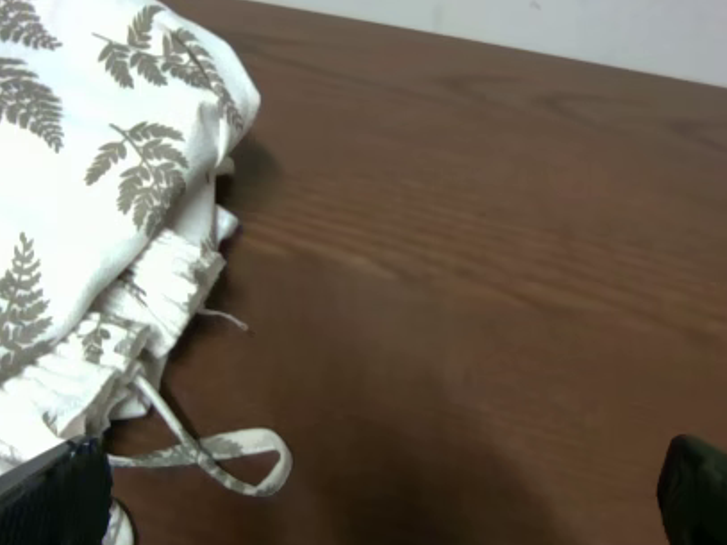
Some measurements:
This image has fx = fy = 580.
Along the gripper's forward direction, how far do the fingertips have left to the cloth at (16, 125)?
[A] 0.051m
[B] 0.171m
[C] 0.094m
Answer:
B
What two moves in the plane perpendicular to the gripper's axis would put the TCP in line with the cloth at (16, 125)?
[A] 0.151m left and 0.017m up
[B] 0.151m right and 0.017m up
Answer:
A
